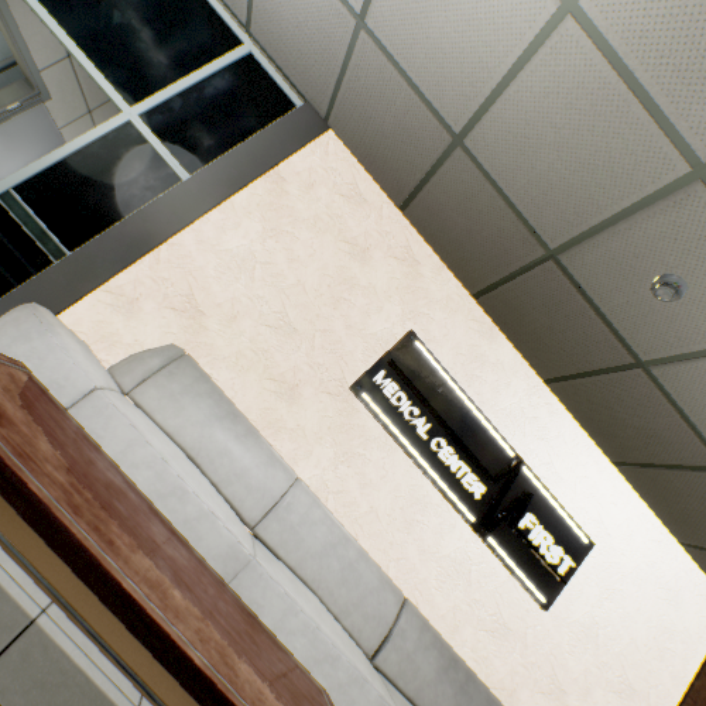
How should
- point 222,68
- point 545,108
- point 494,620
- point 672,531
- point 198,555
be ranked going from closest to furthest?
1. point 198,555
2. point 545,108
3. point 494,620
4. point 222,68
5. point 672,531

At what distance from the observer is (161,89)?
146 inches

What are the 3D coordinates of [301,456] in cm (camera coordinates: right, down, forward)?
(-40, 80, 341)

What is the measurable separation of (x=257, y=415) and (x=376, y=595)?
5.06 ft

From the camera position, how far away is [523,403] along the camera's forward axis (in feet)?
13.4

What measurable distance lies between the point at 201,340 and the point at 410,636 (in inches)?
103

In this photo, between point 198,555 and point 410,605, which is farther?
point 410,605

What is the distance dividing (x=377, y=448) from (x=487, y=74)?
2595 mm

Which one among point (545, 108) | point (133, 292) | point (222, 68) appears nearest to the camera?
point (545, 108)

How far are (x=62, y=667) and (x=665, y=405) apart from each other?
378 centimetres

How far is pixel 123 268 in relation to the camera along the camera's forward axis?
326 cm

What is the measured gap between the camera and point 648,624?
404 cm

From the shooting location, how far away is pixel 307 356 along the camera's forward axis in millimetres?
3571

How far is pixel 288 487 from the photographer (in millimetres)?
3141

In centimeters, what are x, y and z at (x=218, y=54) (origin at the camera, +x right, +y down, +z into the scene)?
(-116, -254, 392)

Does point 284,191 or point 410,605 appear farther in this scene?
point 284,191

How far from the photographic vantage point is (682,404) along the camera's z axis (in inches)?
126

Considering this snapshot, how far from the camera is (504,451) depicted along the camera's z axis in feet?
12.7

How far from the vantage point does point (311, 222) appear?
3.80 m

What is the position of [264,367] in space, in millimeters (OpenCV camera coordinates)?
(-686, 120, 3454)

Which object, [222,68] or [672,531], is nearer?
[222,68]

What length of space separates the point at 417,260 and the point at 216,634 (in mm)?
3454

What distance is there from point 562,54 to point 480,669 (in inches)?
163
